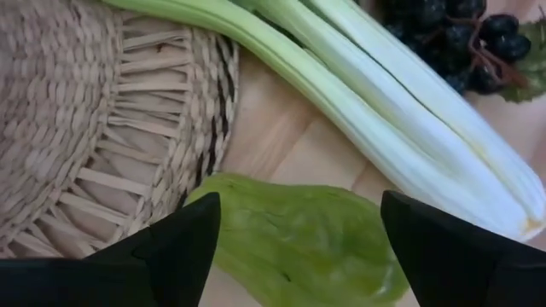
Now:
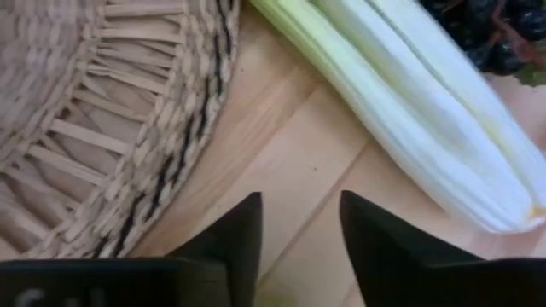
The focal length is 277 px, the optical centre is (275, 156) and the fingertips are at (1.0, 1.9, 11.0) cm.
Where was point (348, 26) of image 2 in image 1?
[340, 67]
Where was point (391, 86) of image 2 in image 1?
[384, 118]
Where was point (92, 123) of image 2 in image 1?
[113, 168]
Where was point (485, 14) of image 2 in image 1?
[462, 43]
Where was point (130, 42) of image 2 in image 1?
[144, 93]
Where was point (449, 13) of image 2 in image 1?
[429, 43]
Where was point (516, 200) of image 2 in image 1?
[511, 215]
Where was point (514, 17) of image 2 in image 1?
[491, 41]
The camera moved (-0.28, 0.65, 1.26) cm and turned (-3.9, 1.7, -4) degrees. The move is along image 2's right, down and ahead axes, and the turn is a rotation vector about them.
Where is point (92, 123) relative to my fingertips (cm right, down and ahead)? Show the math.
In image 1: (113, 168)
Lens distortion: small, but there's too little parallax to triangulate reliably
Depth ≈ 13.4 cm
Right of the camera = (x - centre x) × depth / focal length = (92 - 275) × 13.4 / 277 = -8.9 cm
Down from the camera = (y - centre y) × depth / focal length = (123 - 156) × 13.4 / 277 = -1.6 cm
From the fingertips = (right, down, depth) - fingertips = (-8.9, -1.6, 13.4) - (1.0, 1.9, 11.0) = (-9.9, -3.5, 2.4) cm
If I closed now, would that point be between the fingertips? no
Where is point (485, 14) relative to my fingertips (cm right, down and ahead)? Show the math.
In image 1: (462, 43)
Lens distortion: small
Corrected for the turn = (462, 43) rotated by (3.9, -1.7, 4) degrees = (463, 36)
Parallax in x = 463 - 485 = -22 px
Pixels from centre = 463 - 275 = 188 px
Depth = (focal length × move right - pixels from centre × move ahead) / parallax = (277 × (-0.28) - 188 × 1.26) / (-22) = (-77.56 - 236.88) / (-22) = -314.44 / (-22) = 14.3 cm
Right of the camera ≈ 11.0 cm
Down from the camera ≈ -7.4 cm
From the fingertips = (right, down, depth) - fingertips = (11.0, -7.4, 14.3) - (1.0, 1.9, 11.0) = (10.0, -9.3, 3.3) cm
If I closed now, would that point be between the fingertips? no
